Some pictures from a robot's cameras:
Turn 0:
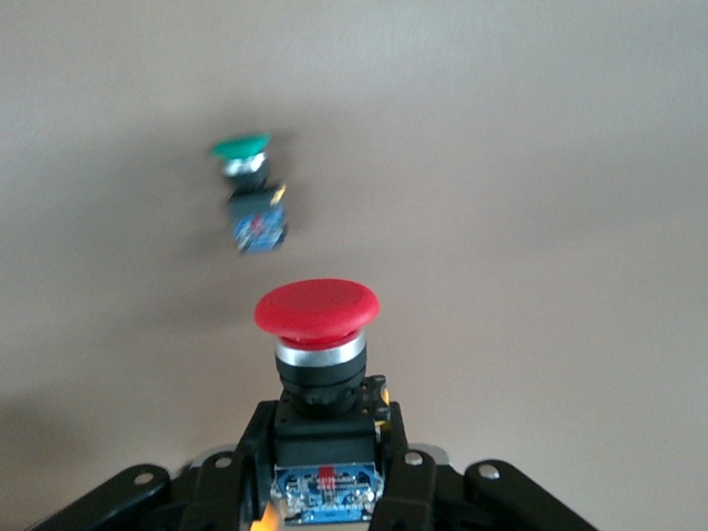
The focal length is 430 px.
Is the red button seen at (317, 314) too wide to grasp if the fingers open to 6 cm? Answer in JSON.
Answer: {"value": false}
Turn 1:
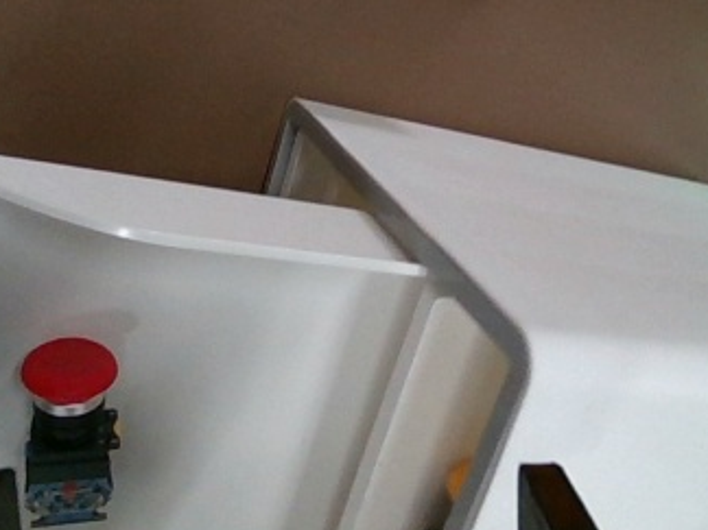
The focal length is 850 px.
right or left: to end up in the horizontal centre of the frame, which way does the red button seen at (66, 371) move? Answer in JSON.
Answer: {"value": "right"}
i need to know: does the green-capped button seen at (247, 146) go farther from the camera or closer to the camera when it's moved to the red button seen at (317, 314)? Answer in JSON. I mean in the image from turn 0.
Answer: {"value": "closer"}
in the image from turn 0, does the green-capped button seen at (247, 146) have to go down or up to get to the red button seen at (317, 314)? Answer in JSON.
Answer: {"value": "down"}
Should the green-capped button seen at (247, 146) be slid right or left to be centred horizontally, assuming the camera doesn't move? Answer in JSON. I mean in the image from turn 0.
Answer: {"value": "right"}
